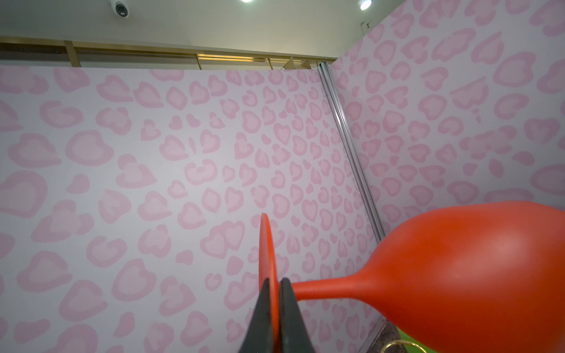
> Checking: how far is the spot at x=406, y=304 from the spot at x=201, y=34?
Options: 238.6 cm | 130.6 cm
238.6 cm
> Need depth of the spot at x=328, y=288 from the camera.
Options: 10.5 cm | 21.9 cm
10.5 cm
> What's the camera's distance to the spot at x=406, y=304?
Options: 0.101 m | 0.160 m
0.101 m
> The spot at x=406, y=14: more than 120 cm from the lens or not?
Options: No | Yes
No
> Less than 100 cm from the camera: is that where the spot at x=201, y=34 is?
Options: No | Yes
No
